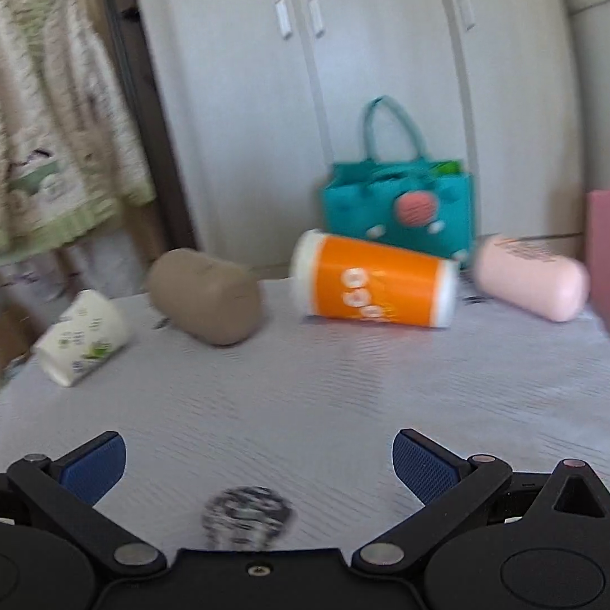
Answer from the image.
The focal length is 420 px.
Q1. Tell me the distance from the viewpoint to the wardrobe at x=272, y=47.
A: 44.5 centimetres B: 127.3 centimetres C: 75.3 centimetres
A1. C

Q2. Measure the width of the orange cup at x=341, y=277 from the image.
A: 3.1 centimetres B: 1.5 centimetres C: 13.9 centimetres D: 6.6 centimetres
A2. D

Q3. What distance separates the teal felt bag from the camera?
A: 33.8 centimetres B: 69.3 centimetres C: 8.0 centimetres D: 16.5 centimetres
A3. B

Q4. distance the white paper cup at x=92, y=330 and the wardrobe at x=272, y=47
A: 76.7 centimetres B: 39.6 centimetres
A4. A

